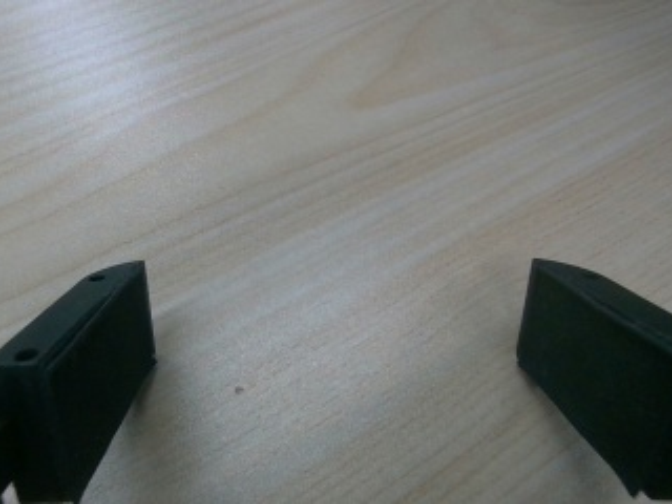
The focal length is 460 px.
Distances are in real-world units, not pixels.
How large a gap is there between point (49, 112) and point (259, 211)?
74 millimetres

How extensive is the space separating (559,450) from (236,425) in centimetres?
6.7

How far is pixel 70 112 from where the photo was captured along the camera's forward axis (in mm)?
131

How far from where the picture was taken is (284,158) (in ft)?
0.422

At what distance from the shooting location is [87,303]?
0.219 feet

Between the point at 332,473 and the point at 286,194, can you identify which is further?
the point at 286,194

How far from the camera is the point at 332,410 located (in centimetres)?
9.7

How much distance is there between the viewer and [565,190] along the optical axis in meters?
0.131

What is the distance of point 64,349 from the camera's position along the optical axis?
0.058m

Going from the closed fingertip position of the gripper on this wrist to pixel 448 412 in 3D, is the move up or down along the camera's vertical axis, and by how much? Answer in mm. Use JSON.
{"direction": "down", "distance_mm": 27}

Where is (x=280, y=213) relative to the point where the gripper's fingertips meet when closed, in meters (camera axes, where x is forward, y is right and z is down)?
(0.006, -0.015, -0.018)

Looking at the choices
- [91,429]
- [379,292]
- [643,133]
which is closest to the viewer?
[91,429]

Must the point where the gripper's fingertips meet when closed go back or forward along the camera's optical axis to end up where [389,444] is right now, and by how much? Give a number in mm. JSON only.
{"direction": "back", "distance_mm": 19}

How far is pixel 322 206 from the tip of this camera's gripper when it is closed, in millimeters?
22

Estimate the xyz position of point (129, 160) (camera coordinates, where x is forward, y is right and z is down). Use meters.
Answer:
(0.124, -0.058, -0.026)

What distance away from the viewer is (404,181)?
5.04 inches

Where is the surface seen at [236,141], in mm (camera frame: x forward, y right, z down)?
(130, -29, -32)

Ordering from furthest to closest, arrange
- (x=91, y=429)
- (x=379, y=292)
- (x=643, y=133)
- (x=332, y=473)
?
(x=643, y=133)
(x=379, y=292)
(x=332, y=473)
(x=91, y=429)

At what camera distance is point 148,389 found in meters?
0.095

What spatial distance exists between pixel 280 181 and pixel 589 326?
0.080 m

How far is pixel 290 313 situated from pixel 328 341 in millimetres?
11

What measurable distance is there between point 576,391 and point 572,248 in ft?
0.170

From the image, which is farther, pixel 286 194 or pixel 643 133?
pixel 643 133

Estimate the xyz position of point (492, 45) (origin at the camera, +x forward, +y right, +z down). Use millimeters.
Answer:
(159, 53, -70)

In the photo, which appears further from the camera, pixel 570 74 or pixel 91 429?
pixel 570 74

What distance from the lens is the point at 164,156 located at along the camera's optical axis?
0.126m

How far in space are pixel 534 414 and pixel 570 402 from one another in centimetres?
2.1
